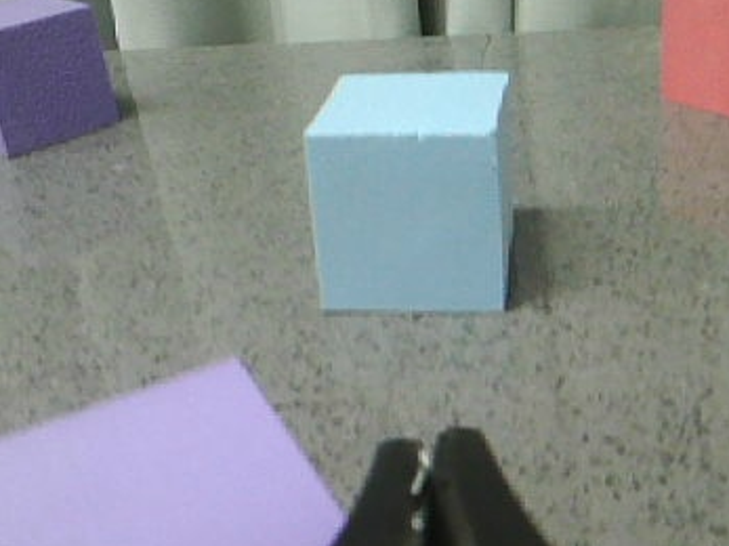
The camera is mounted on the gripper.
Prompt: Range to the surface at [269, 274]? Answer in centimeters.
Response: 37.0 cm.

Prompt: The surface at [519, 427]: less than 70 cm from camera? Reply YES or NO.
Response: YES.

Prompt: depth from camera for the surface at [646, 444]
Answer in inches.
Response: 10.3 in.

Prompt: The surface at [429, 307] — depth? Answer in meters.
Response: 0.333 m.

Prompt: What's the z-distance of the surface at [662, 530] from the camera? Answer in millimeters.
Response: 236 mm.

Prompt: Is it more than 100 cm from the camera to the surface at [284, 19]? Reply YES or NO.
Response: NO.

